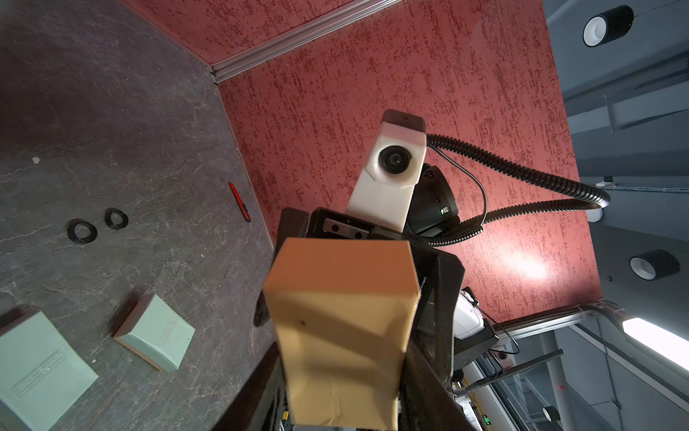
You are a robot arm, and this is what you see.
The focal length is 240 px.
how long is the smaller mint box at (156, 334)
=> 3.2in
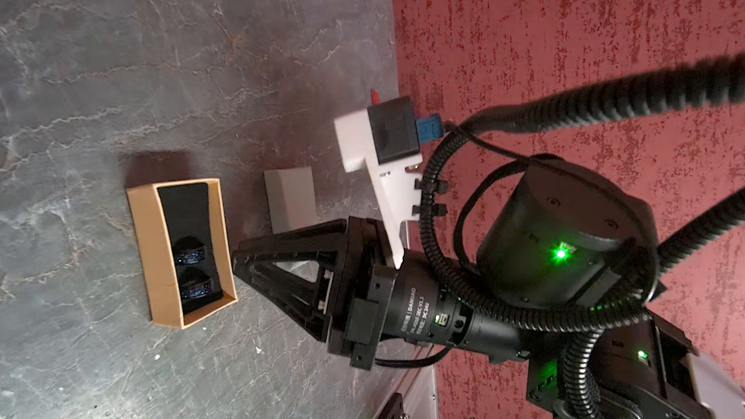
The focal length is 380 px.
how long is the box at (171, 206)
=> 3.1in
